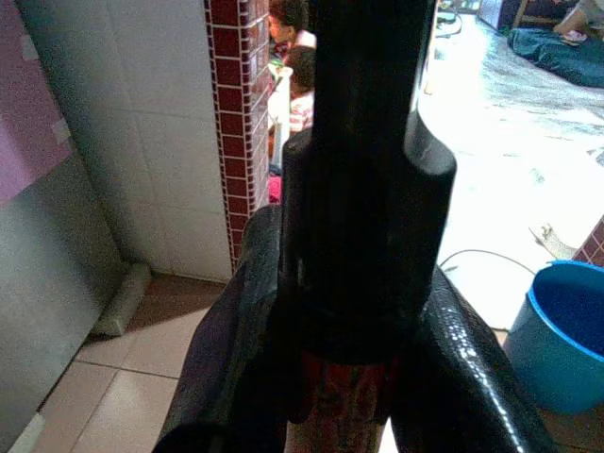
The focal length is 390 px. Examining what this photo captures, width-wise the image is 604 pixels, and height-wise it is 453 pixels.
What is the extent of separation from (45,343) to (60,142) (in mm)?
373

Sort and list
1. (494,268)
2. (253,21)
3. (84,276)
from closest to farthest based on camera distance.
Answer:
(253,21) → (84,276) → (494,268)

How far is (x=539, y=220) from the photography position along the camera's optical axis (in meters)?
1.35

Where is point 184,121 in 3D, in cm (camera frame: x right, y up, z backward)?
(-23.3, 19.9, -74.6)

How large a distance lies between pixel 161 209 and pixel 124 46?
1.189 feet

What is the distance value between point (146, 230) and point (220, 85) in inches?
17.55

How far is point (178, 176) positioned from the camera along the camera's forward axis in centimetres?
83.4

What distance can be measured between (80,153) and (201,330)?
86.7 cm

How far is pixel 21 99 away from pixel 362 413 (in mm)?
737

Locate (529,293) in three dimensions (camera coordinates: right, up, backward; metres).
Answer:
(0.462, -0.143, -0.789)

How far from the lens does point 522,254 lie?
3.959ft

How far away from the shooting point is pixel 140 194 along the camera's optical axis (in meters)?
0.89

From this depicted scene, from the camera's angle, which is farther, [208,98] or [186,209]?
[186,209]

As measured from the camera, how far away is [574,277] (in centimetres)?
84.6

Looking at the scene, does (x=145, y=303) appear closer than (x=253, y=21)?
No

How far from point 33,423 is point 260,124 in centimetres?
72.3

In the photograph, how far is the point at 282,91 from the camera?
1.22 meters

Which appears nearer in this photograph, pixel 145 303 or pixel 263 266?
pixel 263 266

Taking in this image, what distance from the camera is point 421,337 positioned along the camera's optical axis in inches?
2.39

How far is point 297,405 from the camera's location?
7.0 centimetres

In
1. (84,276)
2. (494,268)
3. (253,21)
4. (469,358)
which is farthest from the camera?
(494,268)

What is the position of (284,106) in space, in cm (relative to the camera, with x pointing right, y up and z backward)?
(-6.8, 39.4, -129.0)

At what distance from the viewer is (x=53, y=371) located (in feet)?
2.44
